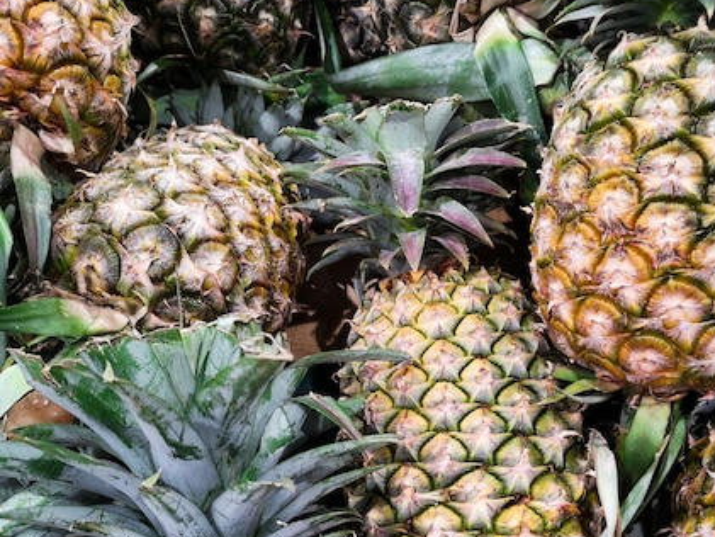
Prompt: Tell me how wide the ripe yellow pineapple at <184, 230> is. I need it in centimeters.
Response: 12.4 centimeters.

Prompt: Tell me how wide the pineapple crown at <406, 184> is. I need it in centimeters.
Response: 11.2 centimeters.

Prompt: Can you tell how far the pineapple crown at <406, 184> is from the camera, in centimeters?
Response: 64.0 centimeters.

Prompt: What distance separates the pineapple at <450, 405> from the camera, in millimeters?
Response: 621 millimeters.

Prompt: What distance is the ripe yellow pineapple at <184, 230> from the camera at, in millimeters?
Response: 662 millimeters.

